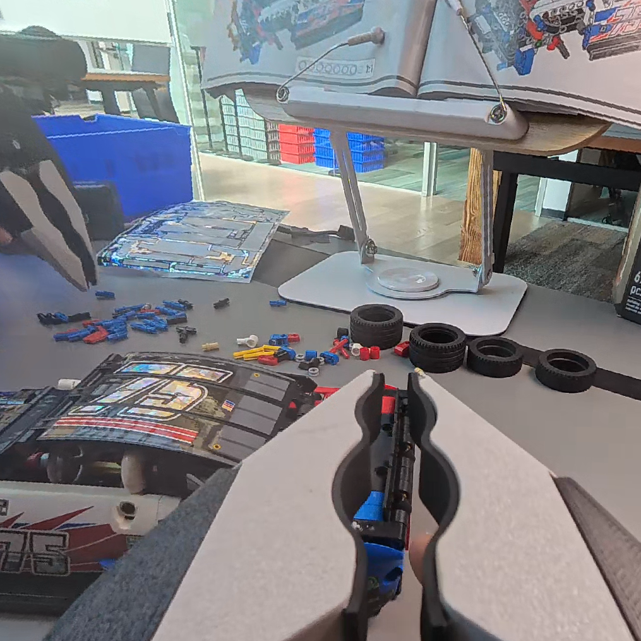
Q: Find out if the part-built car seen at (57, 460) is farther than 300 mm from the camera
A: no
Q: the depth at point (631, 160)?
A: 1459 mm or so.
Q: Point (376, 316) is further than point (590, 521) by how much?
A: Point (376, 316) is 360 mm farther back.
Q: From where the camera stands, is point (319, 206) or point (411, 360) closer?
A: Point (411, 360), by the look of it.
